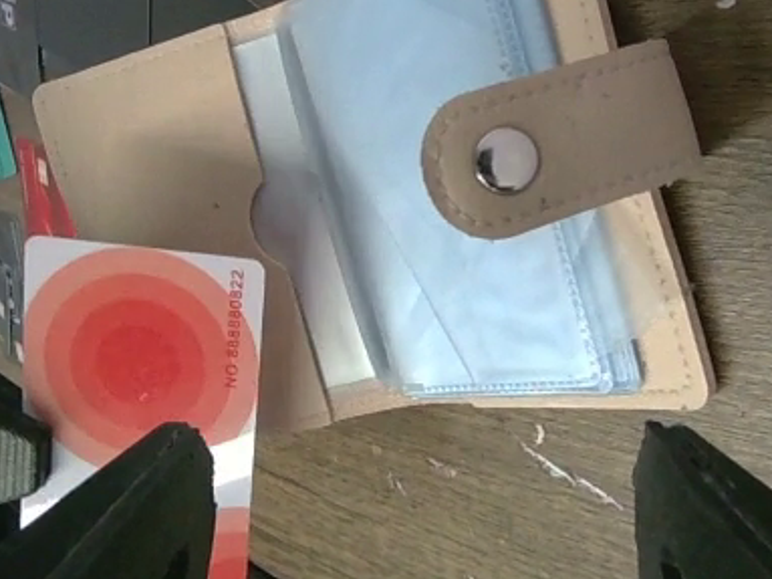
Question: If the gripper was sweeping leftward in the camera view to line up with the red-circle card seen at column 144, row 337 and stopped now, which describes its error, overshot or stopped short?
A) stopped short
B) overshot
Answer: A

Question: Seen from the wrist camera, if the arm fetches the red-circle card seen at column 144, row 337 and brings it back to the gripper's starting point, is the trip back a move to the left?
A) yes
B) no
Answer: B

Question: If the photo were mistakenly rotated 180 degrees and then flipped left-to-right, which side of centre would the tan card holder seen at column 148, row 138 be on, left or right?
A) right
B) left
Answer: B

